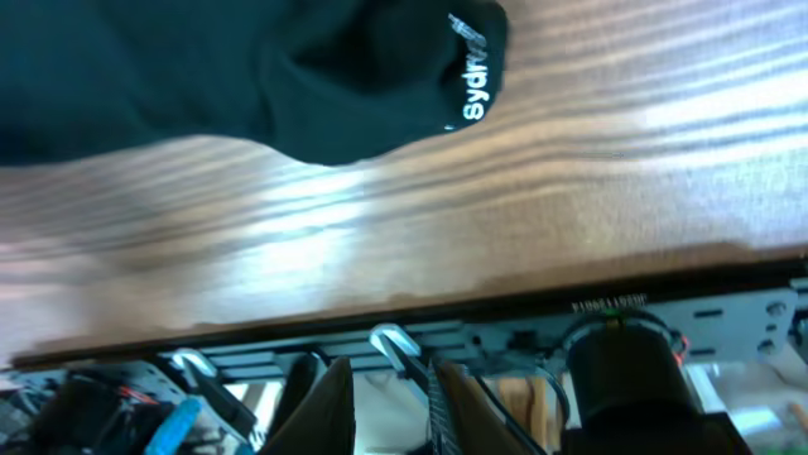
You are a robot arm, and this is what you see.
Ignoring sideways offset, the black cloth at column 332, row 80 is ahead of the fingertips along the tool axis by 5 inches.
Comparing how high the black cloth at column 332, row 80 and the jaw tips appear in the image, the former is higher.
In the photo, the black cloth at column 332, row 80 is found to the left of the gripper.
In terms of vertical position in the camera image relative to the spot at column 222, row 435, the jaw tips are further up.
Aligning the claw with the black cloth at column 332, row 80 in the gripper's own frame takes 1 inch left and 2 inches up.
